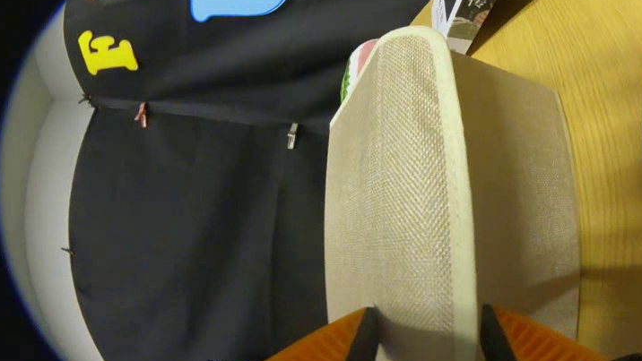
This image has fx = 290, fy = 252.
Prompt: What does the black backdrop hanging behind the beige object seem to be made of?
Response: Fabric

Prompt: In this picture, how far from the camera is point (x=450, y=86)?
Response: 4.9 inches

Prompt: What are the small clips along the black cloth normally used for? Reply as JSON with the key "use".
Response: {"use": "holding fabric or other items in place"}

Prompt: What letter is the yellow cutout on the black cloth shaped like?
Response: The letter F

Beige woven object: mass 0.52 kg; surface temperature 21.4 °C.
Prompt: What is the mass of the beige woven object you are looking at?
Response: 0.52 kg

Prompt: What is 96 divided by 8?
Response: 12

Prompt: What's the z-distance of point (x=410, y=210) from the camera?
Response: 5.1 inches

